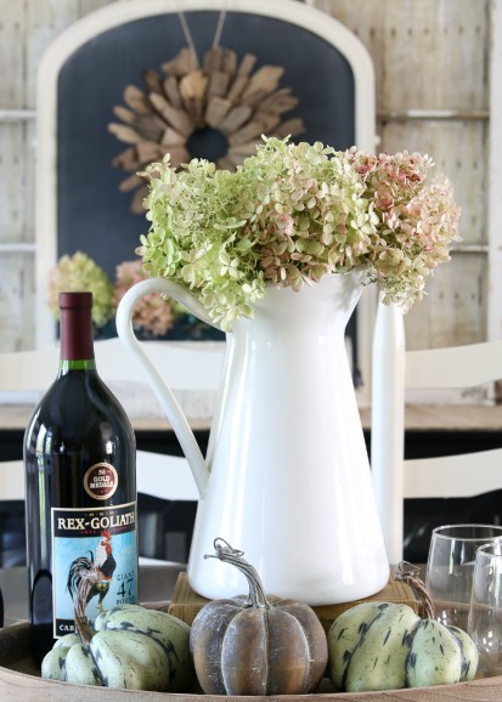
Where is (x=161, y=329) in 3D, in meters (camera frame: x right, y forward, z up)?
(-0.21, 2.56, 0.05)

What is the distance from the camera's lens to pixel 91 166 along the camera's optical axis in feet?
8.80

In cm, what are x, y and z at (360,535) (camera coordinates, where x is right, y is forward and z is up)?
(8, 80, -13)

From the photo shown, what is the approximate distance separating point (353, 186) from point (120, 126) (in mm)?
1981

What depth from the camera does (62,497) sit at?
29.8 inches

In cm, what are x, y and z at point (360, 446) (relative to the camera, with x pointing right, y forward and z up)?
(8, 82, -7)

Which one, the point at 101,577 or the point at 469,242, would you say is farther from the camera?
the point at 469,242

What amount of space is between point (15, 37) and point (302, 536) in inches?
88.2

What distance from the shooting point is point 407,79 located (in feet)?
8.94

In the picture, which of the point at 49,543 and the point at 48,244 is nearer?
the point at 49,543

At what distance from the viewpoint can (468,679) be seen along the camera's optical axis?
70 cm

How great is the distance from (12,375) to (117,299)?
3.88ft

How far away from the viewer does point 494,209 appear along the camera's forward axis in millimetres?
2664

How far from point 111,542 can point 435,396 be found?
2.01 metres

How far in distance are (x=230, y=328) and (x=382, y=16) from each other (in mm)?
2084

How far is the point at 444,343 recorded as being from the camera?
8.98 feet

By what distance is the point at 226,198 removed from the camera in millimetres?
755

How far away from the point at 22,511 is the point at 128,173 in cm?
84

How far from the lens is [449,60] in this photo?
272 cm

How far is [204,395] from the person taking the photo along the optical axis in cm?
246

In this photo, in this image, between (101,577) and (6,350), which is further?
(6,350)
